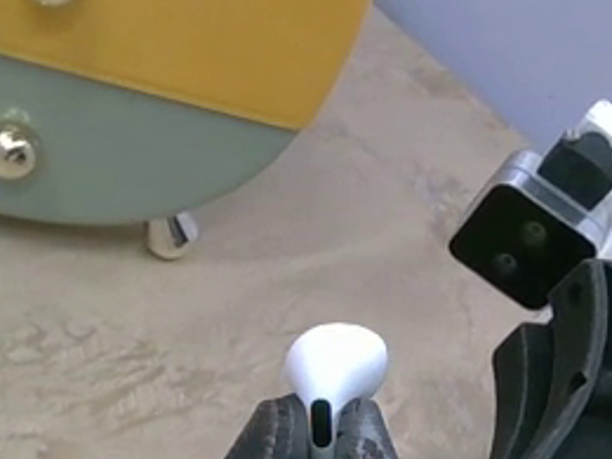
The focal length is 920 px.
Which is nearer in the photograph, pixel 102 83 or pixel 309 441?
pixel 309 441

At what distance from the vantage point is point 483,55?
75.1 cm

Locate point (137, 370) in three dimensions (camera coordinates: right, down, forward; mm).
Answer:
(-68, 58, 379)

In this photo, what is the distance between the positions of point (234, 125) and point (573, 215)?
0.147 m

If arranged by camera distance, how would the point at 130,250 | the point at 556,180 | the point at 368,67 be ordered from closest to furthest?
the point at 556,180, the point at 130,250, the point at 368,67

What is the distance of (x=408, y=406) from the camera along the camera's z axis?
0.421 m

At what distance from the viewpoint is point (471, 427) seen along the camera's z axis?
42.7 centimetres

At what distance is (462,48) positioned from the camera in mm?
766

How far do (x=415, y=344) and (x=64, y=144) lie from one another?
0.641 feet

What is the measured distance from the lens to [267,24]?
0.348 meters

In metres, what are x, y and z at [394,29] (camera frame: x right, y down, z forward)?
(0.074, -0.165, 0.763)

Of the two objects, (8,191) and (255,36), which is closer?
(255,36)

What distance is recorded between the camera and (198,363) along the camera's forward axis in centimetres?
39.5

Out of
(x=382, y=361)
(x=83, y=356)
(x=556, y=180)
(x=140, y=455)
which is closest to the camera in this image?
(x=382, y=361)

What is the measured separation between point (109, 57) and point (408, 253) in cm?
22.9

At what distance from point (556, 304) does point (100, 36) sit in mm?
191

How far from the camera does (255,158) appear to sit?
1.269 feet

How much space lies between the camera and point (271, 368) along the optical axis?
1.339 ft

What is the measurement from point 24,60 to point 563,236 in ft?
0.667

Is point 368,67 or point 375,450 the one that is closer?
point 375,450

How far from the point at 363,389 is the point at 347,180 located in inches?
16.43

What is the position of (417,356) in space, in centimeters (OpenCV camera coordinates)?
(5.6, 6.3, 45.1)

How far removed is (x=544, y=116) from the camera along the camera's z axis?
0.716 meters
